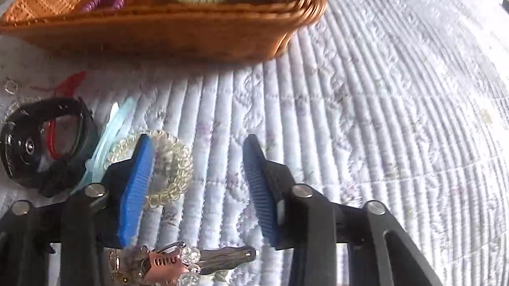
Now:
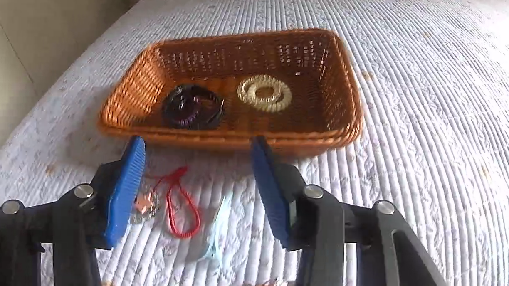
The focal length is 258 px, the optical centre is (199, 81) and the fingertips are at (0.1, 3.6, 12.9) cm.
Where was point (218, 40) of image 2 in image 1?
out of view
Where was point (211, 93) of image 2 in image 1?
out of view
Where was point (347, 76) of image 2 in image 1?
out of view
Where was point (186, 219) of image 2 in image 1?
[71, 139]
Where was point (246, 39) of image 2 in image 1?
out of view
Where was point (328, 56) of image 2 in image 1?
out of view
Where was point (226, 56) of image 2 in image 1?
out of view
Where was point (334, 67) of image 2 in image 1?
out of view
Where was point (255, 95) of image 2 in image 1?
out of view
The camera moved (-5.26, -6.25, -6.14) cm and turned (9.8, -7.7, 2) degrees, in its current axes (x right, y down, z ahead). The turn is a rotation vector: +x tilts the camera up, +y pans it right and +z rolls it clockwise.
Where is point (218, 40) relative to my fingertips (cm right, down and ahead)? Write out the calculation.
Match in image 1: out of view, so can't triangulate
Depth ≈ 36.3 cm
Right of the camera = (x − centre x) × depth / focal length = (218 − 199) × 36.3 / 258 = 2.7 cm
Down from the camera = (y − centre y) × depth / focal length = (40 − 81) × 36.3 / 258 = -5.8 cm
From the fingertips = (right, down, depth) − fingertips = (2.7, -5.8, 36.3) − (0.1, 3.6, 12.9) = (2.6, -9.4, 23.4) cm
Is that point where the fingertips would close? no
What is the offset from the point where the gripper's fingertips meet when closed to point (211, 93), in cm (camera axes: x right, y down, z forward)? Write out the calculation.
Match in image 1: out of view, so can't triangulate
Depth ≈ 29.6 cm
Right of the camera = (x − centre x) × depth / focal length = (211 − 199) × 29.6 / 258 = 1.4 cm
Down from the camera = (y − centre y) × depth / focal length = (93 − 81) × 29.6 / 258 = 1.4 cm
From the fingertips = (right, down, depth) − fingertips = (1.4, 1.4, 29.6) − (0.1, 3.6, 12.9) = (1.3, -2.2, 16.7) cm
Is that point where the fingertips would close? no
